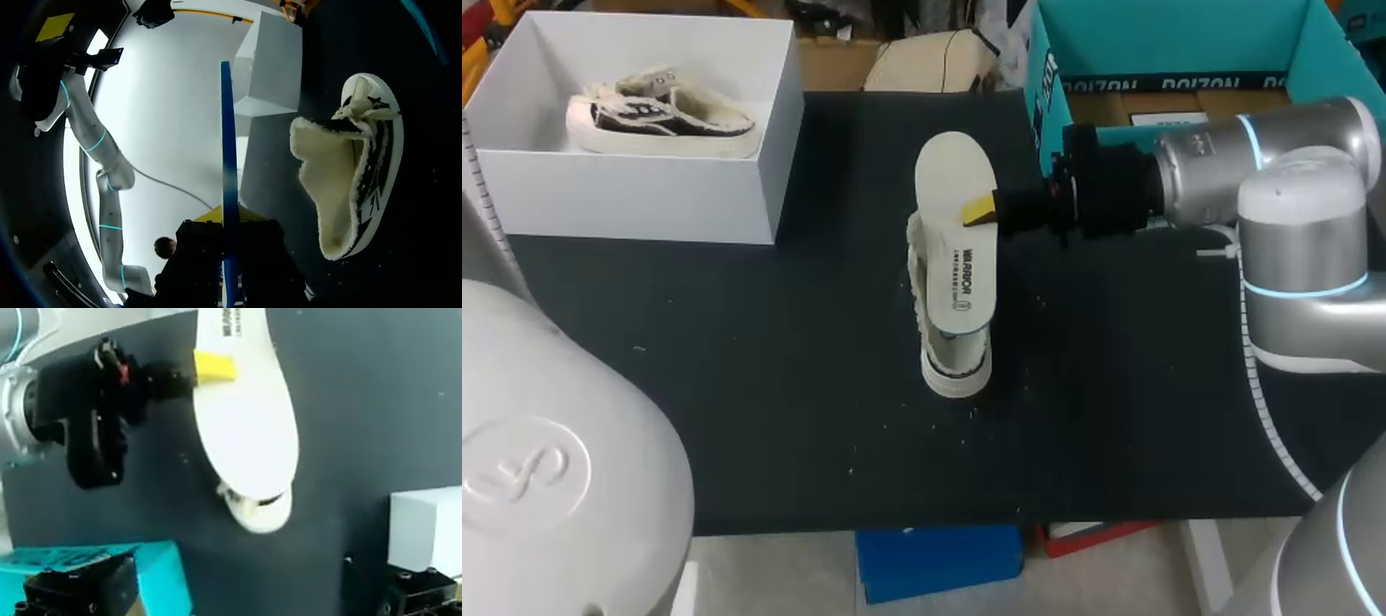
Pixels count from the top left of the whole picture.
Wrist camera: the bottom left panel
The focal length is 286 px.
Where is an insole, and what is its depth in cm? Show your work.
Location: (244, 398)
Edges: (193, 395), (283, 376)
Size in pixels = √((283 - 193)² + (395 - 376)²) = 92 px
Actual size ≈ 8.1 cm
Depth = focal length × actual size / size in pixels = 286 × 8.1 / 92 = 25.2 cm
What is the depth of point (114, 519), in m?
0.459
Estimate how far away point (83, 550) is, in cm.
42.9
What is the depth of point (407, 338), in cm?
43.3
